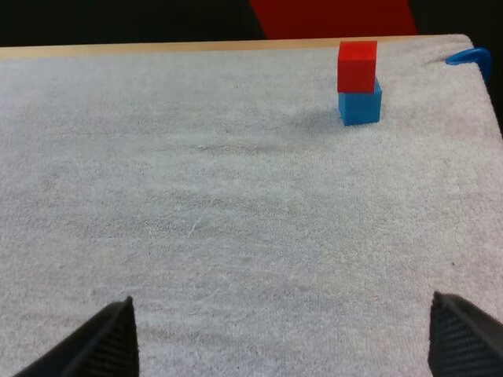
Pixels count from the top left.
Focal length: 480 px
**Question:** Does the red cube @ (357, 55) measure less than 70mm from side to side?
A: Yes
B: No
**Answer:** A: Yes

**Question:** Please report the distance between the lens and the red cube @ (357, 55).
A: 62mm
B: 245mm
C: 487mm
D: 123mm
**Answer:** C: 487mm

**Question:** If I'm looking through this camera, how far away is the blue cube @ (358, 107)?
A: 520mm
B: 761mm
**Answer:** A: 520mm

